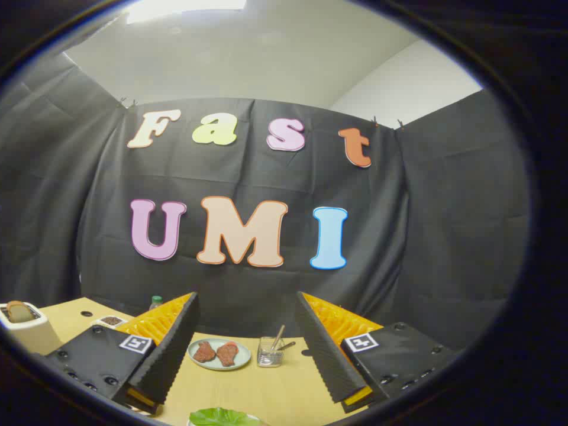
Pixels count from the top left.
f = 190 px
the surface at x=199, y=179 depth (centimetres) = 76.4
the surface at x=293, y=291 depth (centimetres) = 74.7
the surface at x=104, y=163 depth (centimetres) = 67.5
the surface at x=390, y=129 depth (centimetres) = 98.6
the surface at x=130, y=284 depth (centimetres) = 61.2
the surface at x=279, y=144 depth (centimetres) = 85.0
